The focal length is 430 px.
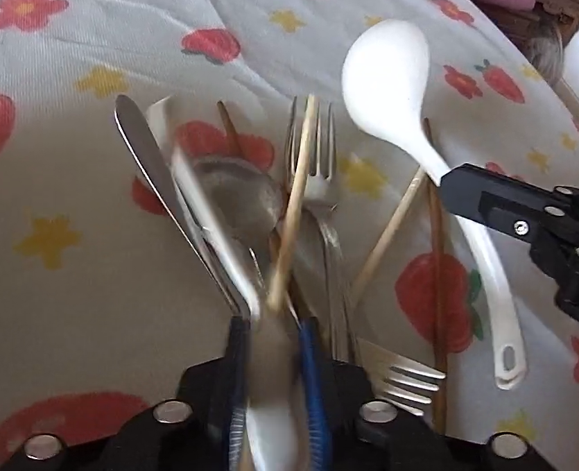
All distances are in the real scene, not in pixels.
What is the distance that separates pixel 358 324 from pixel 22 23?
25.5cm

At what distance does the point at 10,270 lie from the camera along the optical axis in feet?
0.449

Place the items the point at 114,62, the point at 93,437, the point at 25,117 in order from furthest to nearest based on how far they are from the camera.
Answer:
the point at 114,62, the point at 25,117, the point at 93,437

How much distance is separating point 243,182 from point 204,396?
10.7 cm

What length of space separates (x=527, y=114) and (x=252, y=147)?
0.819 feet

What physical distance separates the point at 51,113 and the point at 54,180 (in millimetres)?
41

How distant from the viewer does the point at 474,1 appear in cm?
80.0

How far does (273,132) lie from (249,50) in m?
0.067

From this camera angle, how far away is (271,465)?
11.2 centimetres

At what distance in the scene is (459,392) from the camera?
16.7 centimetres

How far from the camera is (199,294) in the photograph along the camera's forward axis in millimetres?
157

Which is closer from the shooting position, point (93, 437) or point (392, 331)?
point (93, 437)

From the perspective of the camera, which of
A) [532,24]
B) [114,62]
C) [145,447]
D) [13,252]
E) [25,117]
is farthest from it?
[532,24]

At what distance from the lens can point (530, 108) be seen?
0.315 meters

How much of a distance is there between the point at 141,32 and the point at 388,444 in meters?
0.243

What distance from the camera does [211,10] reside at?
24.9 cm

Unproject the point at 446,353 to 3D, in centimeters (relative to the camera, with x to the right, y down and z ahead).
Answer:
(6.9, 5.2, 17.5)

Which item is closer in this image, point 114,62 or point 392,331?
point 392,331

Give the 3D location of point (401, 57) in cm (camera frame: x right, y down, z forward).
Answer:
(4.6, -7.2, 16.0)

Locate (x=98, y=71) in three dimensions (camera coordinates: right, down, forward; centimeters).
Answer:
(-10.0, -8.6, 19.6)

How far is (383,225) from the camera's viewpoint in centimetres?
19.9

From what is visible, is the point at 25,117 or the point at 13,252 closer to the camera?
the point at 13,252

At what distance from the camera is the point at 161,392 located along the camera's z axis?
135 millimetres
